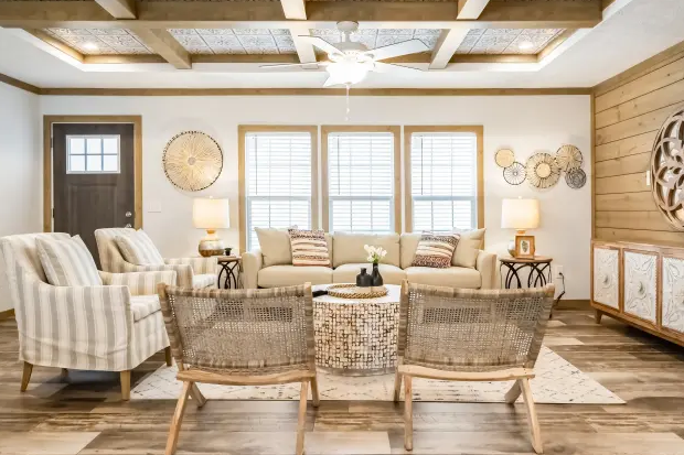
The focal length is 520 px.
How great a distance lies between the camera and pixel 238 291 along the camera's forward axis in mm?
2312

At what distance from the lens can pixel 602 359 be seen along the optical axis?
404 centimetres

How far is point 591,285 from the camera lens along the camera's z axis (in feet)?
17.9

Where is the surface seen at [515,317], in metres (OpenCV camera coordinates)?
(0.81, 0.42, 2.42)

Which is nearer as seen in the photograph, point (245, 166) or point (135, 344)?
point (135, 344)

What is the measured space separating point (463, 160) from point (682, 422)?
4.11 metres

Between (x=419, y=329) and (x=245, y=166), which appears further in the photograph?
(x=245, y=166)

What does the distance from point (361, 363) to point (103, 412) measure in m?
1.60

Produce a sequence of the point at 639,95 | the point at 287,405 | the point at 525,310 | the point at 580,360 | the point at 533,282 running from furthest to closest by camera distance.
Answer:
the point at 533,282
the point at 639,95
the point at 580,360
the point at 287,405
the point at 525,310

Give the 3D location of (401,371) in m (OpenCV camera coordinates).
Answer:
(0.29, 0.70, 2.53)

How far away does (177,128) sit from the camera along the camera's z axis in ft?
21.2

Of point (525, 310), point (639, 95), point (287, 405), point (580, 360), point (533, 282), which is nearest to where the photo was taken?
point (525, 310)

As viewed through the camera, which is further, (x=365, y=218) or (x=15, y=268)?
(x=365, y=218)

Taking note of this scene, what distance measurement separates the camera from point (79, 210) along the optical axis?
6483 millimetres

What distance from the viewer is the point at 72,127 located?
6.47 metres

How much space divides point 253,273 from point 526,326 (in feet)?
11.7

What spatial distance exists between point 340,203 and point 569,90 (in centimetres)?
313

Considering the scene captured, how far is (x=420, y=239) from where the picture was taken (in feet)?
19.5

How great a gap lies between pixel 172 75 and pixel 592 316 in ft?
17.6

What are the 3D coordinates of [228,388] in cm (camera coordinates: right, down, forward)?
(-74, 105, 344)

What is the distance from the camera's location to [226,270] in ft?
19.3

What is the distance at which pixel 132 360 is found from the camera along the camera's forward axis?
327 centimetres

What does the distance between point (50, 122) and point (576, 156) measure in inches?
254
